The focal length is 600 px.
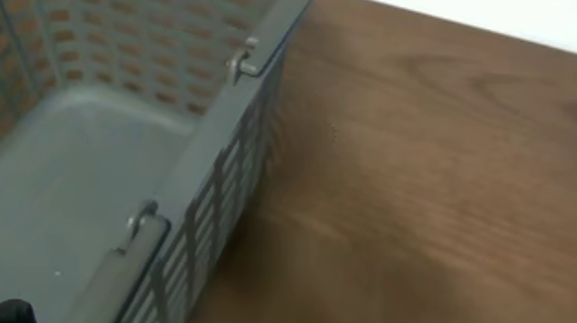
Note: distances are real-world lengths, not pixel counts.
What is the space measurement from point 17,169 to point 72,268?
12.0cm

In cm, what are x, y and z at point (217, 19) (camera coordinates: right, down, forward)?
(-5.7, -11.6, 48.1)

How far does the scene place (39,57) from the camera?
0.569 metres

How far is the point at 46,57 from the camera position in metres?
0.575

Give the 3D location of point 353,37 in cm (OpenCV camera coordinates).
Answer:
(8.0, -15.2, 71.9)

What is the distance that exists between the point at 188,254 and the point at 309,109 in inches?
12.83

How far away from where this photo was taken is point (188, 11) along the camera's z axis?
0.490 meters

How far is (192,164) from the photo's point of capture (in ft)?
0.896

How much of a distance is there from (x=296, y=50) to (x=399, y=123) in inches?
6.11

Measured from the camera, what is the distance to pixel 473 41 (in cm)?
72.3

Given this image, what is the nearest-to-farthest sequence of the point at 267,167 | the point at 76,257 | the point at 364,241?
the point at 76,257, the point at 364,241, the point at 267,167

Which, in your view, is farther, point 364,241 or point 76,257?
point 364,241

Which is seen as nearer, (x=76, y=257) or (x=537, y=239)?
(x=76, y=257)

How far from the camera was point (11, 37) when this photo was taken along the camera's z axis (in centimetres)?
53.3

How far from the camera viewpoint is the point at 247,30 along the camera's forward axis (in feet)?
1.557

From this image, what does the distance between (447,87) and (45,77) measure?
42.9 centimetres

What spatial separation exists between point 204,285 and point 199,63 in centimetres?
19.4

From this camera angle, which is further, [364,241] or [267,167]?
[267,167]

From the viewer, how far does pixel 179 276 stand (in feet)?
1.171

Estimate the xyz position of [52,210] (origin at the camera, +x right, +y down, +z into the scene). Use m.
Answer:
(-0.210, 0.043, 0.548)

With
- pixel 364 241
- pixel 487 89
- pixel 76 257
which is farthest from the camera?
pixel 487 89

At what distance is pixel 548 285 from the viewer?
539mm

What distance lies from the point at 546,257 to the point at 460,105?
7.62 inches
